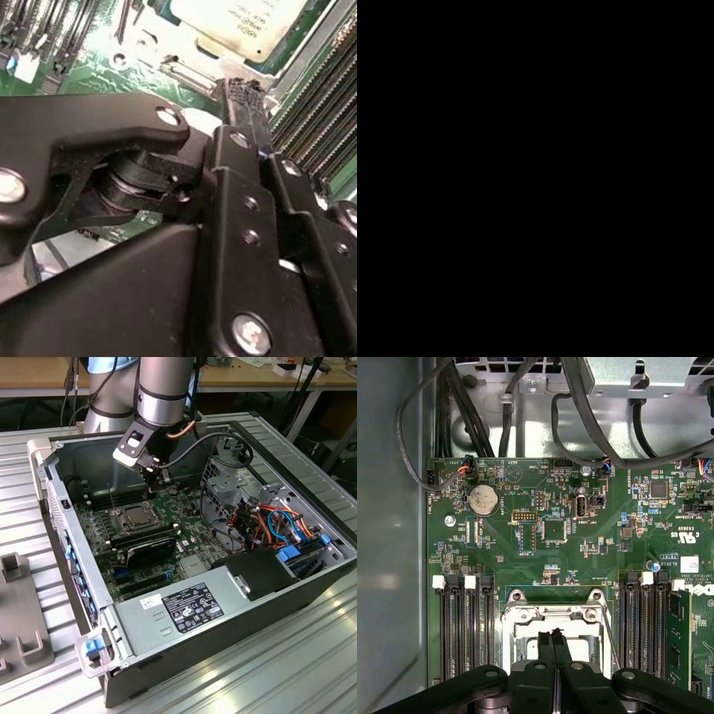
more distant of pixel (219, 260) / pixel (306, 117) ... pixel (306, 117)
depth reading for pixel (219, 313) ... 6.7 centimeters
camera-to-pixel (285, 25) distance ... 17.3 centimeters
